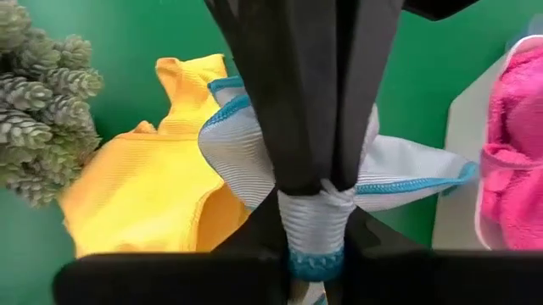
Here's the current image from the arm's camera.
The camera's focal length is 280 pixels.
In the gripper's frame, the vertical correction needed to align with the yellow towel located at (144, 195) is 42 millimetres down.
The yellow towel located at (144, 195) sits 134 millimetres from the gripper's fingertips.
